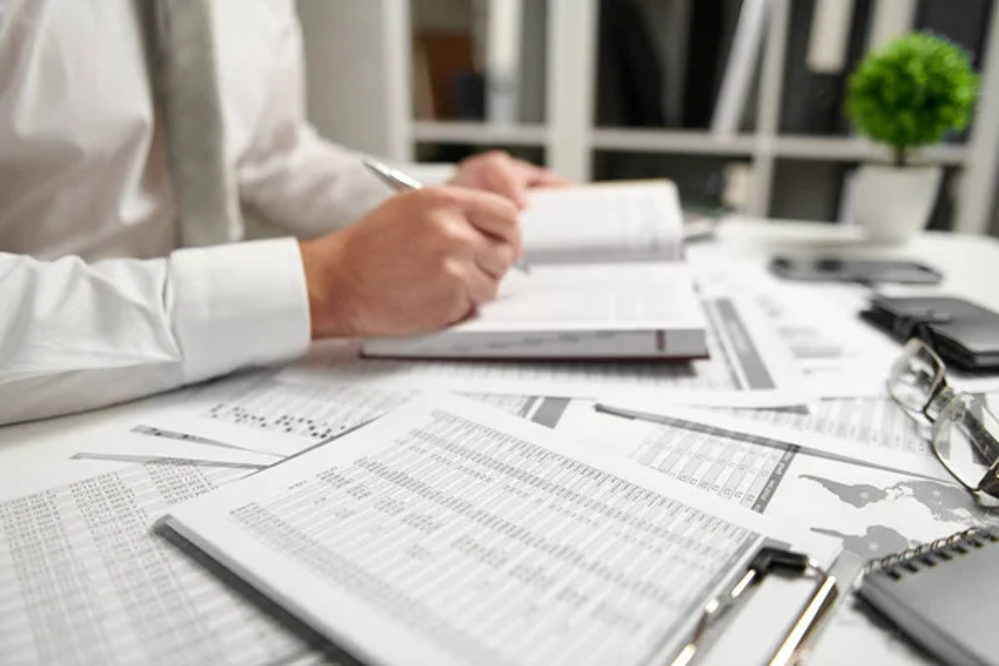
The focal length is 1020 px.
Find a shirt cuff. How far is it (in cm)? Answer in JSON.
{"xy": [238, 305], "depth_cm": 53.3}
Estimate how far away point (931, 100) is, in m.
0.800
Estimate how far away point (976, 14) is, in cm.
113.7
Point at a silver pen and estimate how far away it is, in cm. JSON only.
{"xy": [410, 183], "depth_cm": 62.4}
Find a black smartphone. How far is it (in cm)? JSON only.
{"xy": [853, 270], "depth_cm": 73.8}
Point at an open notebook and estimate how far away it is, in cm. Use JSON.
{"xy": [585, 287], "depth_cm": 62.6}
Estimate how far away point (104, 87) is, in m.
0.586
